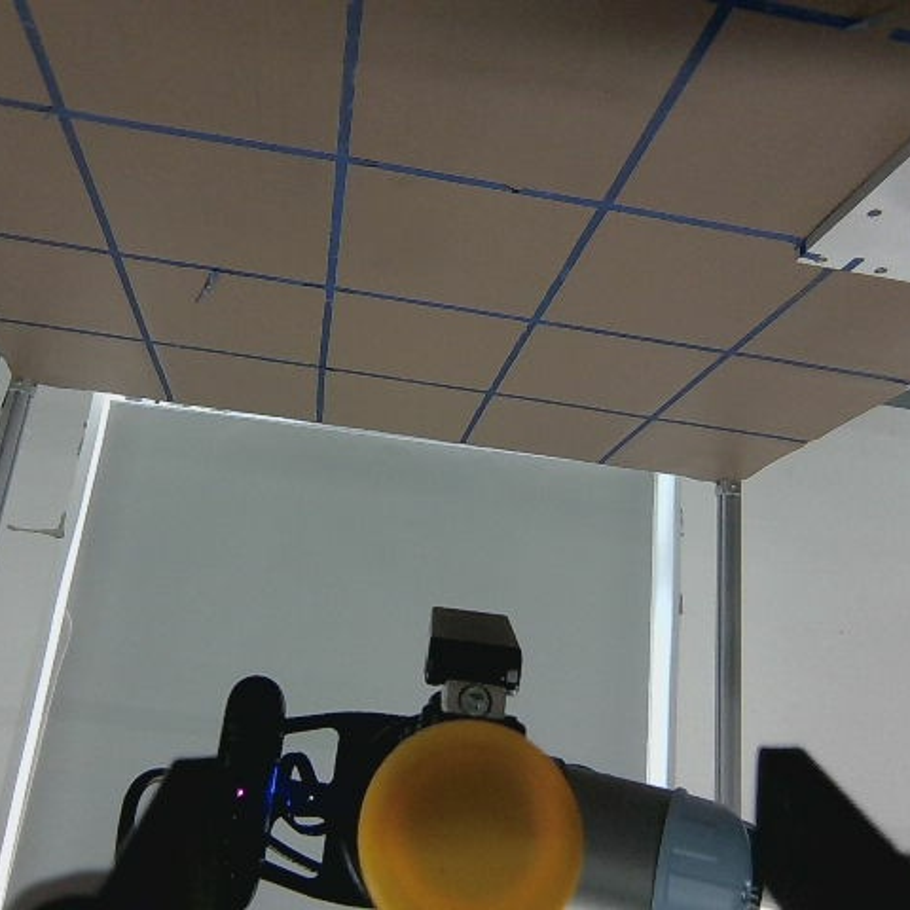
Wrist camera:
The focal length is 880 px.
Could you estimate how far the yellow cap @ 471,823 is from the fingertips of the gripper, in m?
Around 0.013 m.
